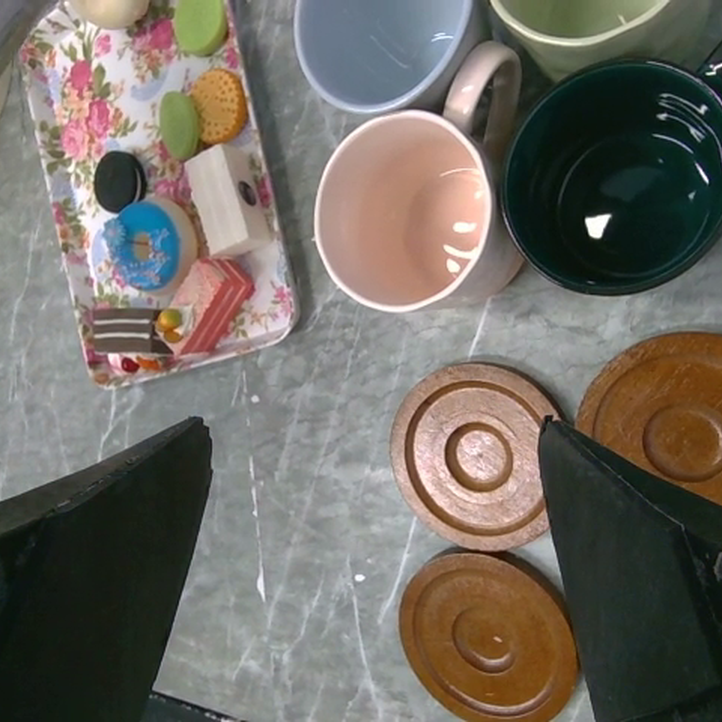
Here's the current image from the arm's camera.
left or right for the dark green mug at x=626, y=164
It's right for the dark green mug at x=626, y=164.
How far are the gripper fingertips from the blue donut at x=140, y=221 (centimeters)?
I estimate 32.9 centimeters.
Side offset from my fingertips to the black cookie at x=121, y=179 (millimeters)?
201 millimeters left or so.
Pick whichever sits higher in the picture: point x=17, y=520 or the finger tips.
In the picture, the finger tips appear higher than point x=17, y=520.
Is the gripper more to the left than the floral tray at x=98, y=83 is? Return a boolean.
False
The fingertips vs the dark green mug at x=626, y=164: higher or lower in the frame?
The fingertips are lower in the frame.
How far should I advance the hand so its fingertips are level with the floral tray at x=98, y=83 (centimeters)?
Approx. 37.5 centimeters.
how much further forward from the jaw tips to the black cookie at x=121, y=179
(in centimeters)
Still 30.0 centimeters.
